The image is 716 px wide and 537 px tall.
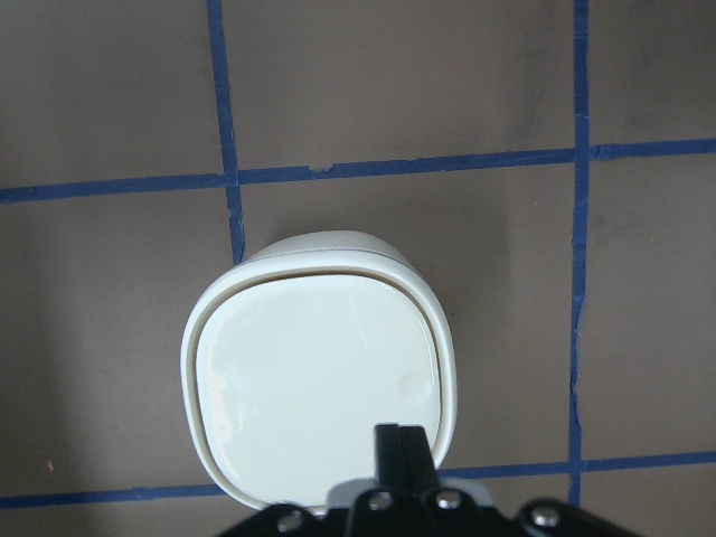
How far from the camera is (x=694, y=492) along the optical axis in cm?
41.3

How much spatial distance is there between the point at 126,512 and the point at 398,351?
0.31 meters

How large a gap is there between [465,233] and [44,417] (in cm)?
34.7

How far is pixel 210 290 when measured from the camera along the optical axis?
23.8 cm

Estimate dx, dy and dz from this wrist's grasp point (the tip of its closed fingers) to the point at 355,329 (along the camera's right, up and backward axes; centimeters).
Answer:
(-1.5, 3.0, -7.9)

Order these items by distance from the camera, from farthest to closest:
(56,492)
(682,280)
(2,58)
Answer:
(56,492), (682,280), (2,58)

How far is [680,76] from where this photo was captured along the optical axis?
35.0 cm

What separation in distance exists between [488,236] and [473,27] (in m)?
0.14

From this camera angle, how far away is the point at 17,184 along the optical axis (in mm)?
356

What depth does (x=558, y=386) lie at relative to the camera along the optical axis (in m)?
0.39

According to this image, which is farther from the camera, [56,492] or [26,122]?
[56,492]

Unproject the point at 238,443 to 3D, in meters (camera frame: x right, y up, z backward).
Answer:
(-0.061, -0.087, -0.250)

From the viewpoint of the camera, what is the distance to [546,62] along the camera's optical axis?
0.35 metres

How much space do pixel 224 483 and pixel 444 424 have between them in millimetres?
114

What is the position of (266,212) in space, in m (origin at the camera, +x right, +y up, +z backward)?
(-0.069, 0.037, -0.363)

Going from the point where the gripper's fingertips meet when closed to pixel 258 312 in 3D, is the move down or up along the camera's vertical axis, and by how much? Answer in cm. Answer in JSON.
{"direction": "up", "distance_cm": 3.8}

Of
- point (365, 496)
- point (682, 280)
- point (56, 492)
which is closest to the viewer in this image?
point (365, 496)

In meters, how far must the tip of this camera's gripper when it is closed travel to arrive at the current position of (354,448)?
0.10

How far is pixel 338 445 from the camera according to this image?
253mm

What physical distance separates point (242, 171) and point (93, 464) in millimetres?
258

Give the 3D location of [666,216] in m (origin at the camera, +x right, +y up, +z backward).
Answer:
(0.216, 0.035, -0.369)

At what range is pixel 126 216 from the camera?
14.25 inches

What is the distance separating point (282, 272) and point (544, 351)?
0.787 feet

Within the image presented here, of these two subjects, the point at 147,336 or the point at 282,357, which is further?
the point at 147,336

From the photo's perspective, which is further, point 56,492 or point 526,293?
point 56,492

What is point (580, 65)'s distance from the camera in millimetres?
349

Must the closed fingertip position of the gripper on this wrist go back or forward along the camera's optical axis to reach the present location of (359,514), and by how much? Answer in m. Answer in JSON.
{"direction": "back", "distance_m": 0.051}
